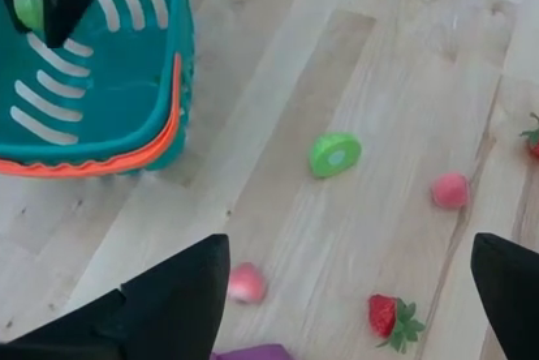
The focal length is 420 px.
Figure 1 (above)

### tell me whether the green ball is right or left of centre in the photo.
Left.

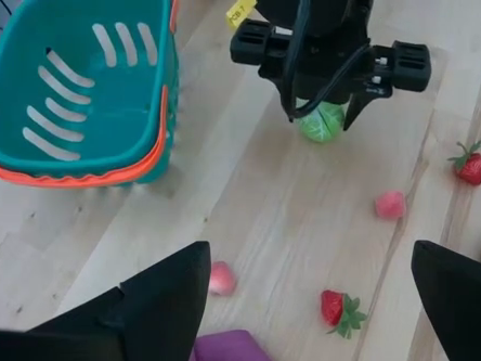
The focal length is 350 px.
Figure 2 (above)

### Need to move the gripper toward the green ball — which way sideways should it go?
Right.

